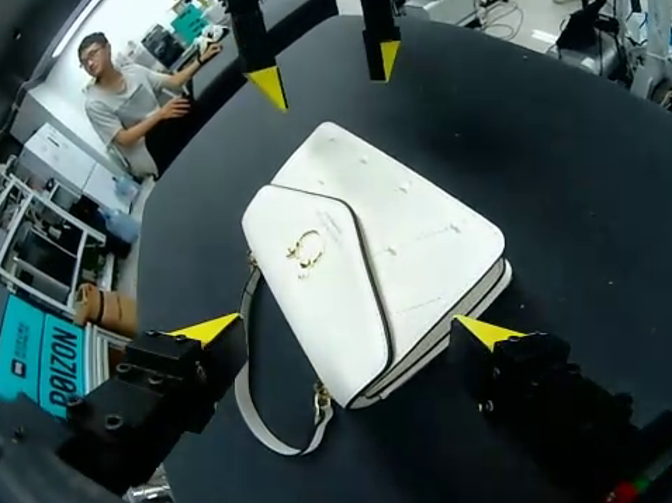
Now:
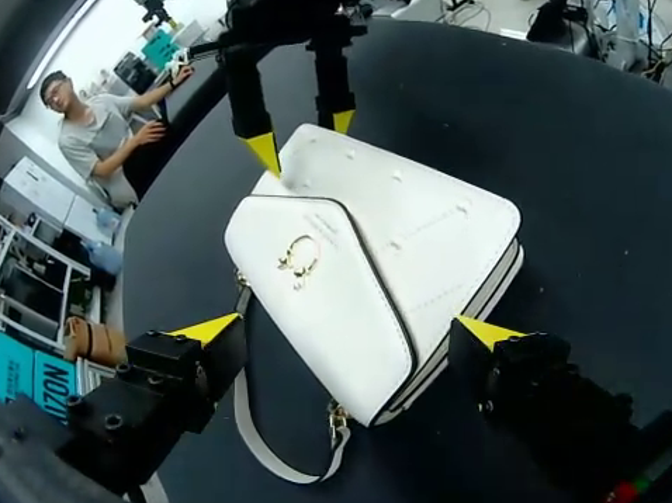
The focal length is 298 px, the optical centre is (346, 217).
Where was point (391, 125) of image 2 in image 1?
[406, 129]
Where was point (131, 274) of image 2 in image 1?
[147, 249]
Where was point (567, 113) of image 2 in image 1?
[577, 134]
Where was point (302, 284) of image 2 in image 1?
[306, 275]
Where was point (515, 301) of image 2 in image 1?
[498, 313]
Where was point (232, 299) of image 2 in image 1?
[243, 280]
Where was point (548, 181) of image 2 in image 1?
[548, 202]
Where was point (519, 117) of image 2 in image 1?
[529, 134]
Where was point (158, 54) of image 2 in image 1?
[187, 28]
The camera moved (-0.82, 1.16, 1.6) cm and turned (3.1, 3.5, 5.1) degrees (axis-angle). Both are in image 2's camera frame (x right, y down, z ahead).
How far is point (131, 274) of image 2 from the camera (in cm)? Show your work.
In image 1: (147, 249)
Lens distortion: too large to triangulate
Depth by eye ≈ 45.9 cm
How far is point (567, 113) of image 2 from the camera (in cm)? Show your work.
In image 1: (577, 134)
Lens distortion: too large to triangulate
Depth by eye ≈ 18.6 cm
